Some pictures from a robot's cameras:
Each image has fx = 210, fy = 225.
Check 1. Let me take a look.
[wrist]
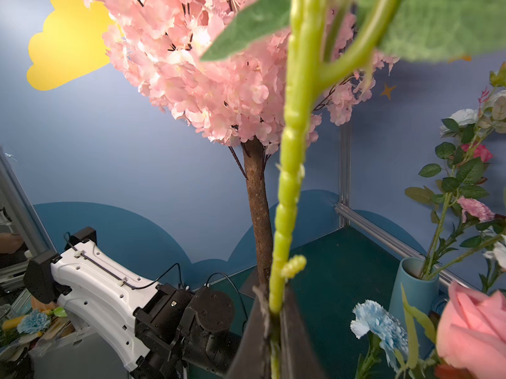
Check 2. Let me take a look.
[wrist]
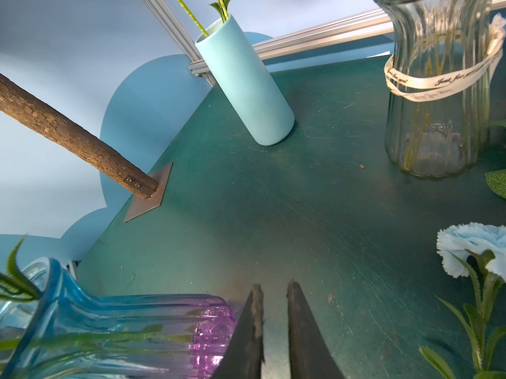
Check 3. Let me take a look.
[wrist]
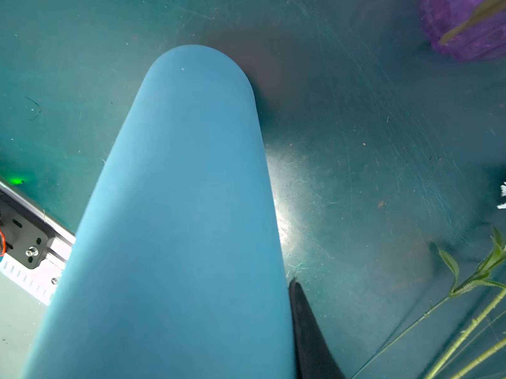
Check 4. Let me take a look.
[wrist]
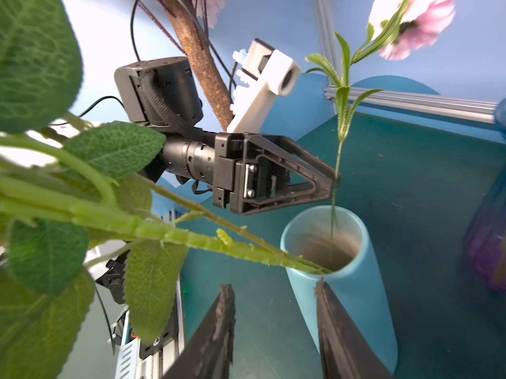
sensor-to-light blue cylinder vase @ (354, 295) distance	16.0 cm
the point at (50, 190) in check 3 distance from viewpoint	30.7 cm
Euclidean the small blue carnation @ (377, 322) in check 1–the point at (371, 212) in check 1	66.9 cm
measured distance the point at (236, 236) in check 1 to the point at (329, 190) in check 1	44.2 cm
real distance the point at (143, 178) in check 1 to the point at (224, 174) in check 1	24.8 cm
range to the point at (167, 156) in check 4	24.9 cm
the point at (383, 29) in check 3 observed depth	18.6 cm
